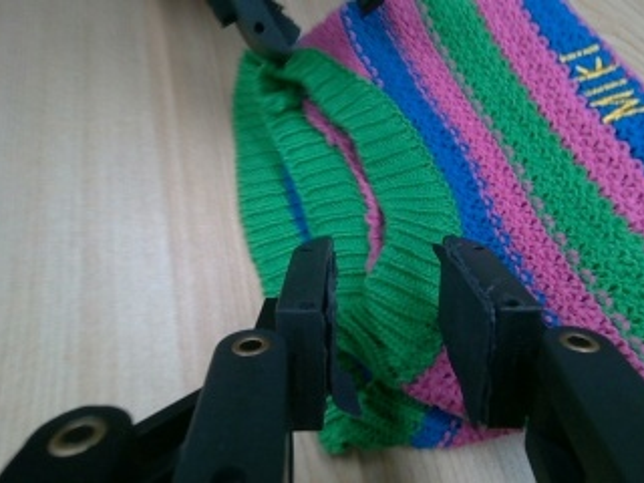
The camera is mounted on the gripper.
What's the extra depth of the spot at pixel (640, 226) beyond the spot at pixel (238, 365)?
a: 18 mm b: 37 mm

b

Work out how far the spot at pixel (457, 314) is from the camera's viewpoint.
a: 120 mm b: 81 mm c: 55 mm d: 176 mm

b

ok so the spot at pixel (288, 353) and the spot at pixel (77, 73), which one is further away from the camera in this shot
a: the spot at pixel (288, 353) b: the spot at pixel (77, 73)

b

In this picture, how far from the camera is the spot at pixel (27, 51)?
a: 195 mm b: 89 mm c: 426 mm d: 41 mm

a

